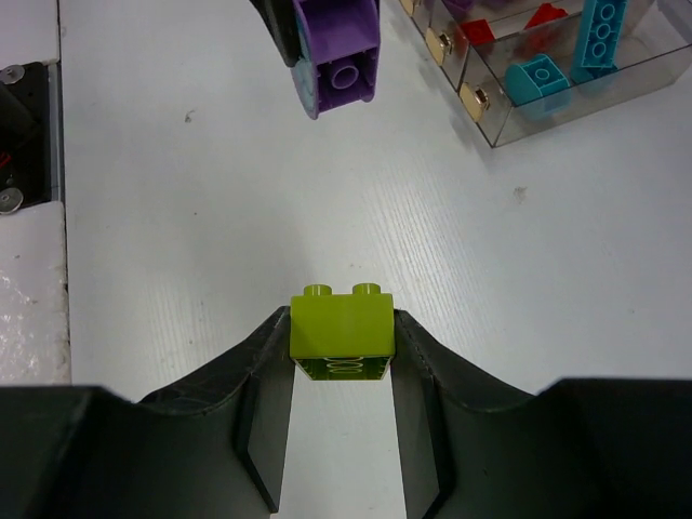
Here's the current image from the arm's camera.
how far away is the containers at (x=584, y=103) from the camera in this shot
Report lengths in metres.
The camera is 0.42 metres from the containers at (x=584, y=103).
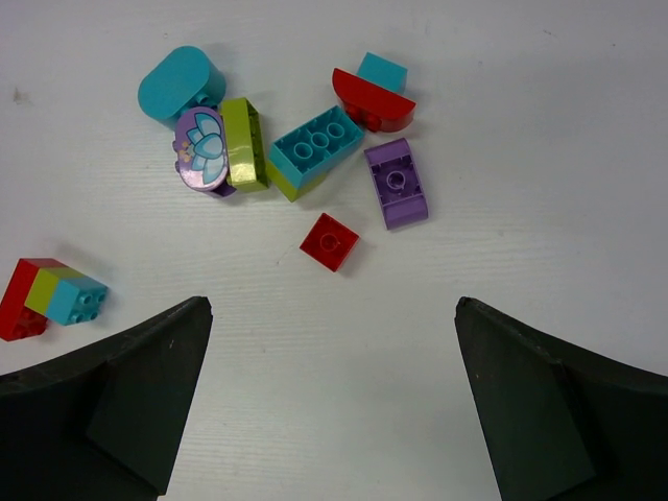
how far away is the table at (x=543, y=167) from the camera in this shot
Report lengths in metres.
The camera is 0.30 metres from the table at (x=543, y=167).
